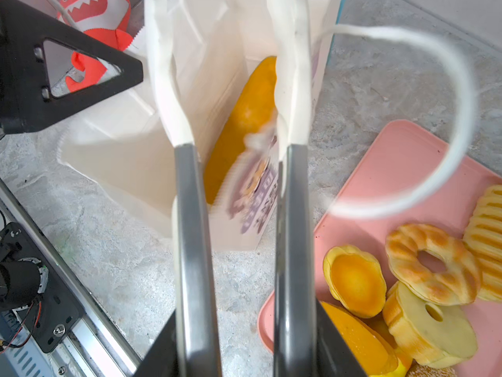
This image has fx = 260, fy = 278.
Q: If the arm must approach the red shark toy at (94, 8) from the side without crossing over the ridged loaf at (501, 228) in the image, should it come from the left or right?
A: left
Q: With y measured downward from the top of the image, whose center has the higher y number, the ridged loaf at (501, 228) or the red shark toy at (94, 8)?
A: the ridged loaf
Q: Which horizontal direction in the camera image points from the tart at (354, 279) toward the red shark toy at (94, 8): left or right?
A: left
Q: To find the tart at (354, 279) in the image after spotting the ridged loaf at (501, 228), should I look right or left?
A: left
